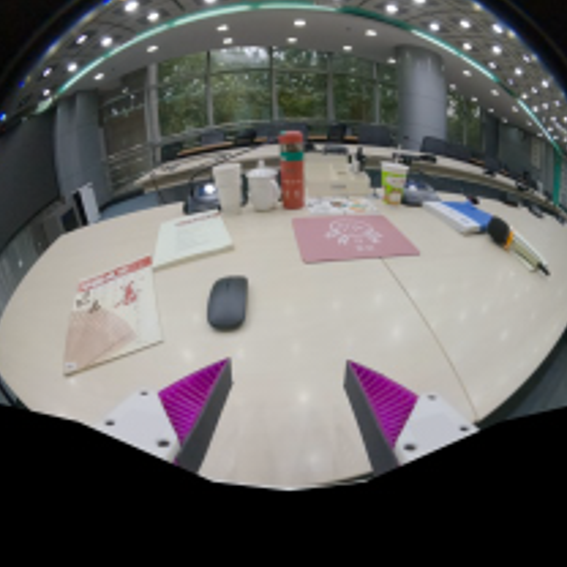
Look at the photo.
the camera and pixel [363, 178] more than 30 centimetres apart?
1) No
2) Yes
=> 2
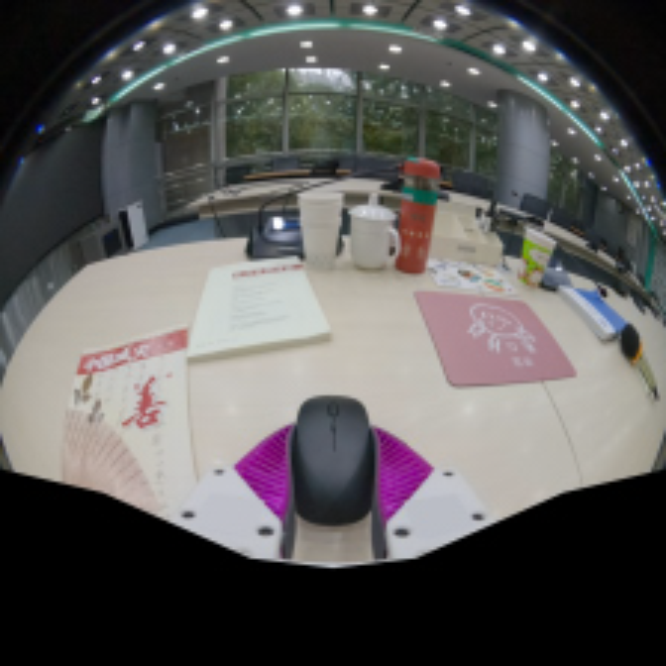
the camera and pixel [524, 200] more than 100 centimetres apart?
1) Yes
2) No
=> 1
